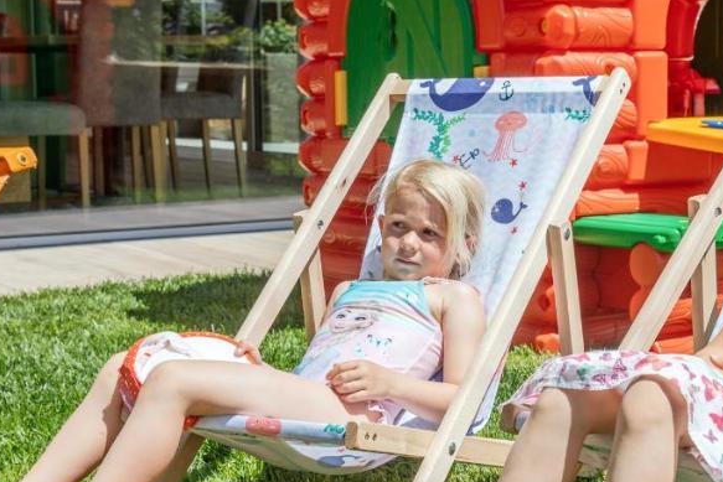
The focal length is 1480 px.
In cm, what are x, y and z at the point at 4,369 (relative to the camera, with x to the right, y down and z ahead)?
(-121, 44, 521)

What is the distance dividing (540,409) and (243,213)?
7189 mm

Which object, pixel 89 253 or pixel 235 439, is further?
pixel 89 253

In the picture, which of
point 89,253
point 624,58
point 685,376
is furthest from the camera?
point 89,253

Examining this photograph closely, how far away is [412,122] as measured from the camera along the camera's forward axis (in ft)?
13.5

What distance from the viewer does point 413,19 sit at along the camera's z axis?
5773 mm

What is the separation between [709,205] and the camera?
3.38 metres

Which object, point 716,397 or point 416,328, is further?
point 416,328

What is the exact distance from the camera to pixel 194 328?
607 cm

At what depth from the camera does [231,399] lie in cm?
308

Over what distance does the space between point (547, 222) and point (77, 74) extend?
20.6 ft

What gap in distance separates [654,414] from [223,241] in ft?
22.0

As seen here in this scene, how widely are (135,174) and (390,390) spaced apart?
6.55 metres

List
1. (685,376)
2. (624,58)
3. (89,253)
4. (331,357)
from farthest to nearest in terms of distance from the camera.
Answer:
(89,253) > (624,58) > (331,357) > (685,376)

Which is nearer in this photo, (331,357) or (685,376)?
(685,376)

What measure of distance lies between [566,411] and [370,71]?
11.2 feet

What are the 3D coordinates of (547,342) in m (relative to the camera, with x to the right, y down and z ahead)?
(0.67, 0.36, 5.27)

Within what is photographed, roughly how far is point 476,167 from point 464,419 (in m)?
0.91

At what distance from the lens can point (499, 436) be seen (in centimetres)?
444

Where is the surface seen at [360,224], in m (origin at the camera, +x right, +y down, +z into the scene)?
(0.00, -0.07, 6.09)

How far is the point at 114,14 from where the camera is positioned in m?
9.33

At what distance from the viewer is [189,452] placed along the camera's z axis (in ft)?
11.4

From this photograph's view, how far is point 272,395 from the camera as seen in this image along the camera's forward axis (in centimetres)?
312
